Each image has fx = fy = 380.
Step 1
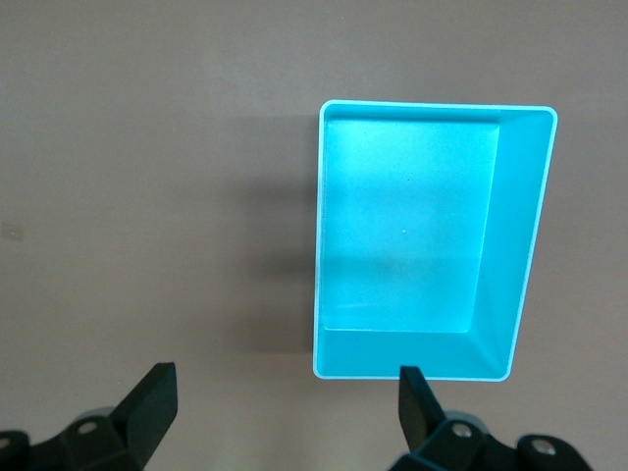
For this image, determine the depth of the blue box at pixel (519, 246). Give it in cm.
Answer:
Estimated at 43.7 centimetres.
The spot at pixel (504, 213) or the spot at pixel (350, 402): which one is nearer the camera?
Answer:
The spot at pixel (504, 213), I think.
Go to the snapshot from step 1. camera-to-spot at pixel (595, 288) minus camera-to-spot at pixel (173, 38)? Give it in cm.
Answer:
The spot at pixel (595, 288) is 8.6 centimetres farther back.
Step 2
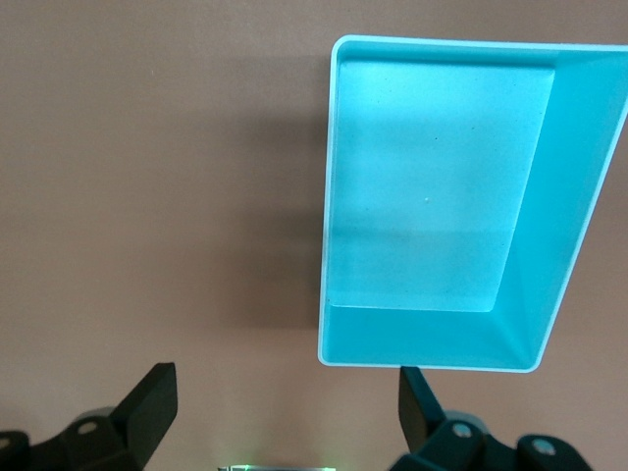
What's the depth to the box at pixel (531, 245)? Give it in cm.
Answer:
Approximately 42.0 centimetres.
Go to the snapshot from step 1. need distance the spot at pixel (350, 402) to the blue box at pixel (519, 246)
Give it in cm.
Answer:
I'd say 33.9 centimetres.
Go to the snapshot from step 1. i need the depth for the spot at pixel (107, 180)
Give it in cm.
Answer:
About 49.3 centimetres from the camera.
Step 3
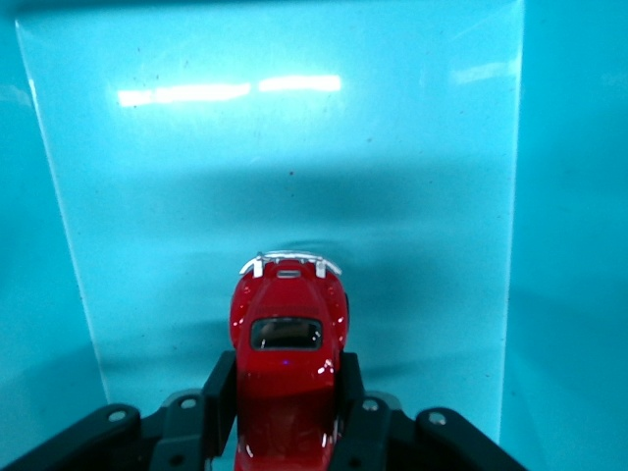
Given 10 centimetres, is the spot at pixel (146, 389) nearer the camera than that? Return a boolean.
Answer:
false
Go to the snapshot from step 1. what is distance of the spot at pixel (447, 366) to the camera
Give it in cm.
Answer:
48.1 centimetres from the camera.
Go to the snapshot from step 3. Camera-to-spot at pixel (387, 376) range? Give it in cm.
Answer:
20.8 centimetres, roughly.
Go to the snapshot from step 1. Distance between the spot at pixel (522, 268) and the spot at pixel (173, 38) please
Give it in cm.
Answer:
Roughly 49.1 centimetres in a straight line.
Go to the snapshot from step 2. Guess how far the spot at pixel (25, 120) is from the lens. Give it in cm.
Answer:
Roughly 40.7 centimetres from the viewpoint.
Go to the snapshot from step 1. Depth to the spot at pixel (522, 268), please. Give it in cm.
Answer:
Looks like 43.2 centimetres.
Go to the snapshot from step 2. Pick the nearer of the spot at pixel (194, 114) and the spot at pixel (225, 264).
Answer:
The spot at pixel (194, 114), it seems.
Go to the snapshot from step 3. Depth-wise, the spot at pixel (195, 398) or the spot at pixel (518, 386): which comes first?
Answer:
Going with the spot at pixel (195, 398).
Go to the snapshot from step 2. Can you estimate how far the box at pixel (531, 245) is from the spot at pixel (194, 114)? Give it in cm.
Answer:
About 39.5 centimetres apart.
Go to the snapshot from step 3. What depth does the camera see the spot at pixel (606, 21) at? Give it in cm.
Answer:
The depth is 13.3 centimetres.
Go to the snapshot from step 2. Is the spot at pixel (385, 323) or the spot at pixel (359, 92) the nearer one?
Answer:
It looks like the spot at pixel (359, 92) is nearer.
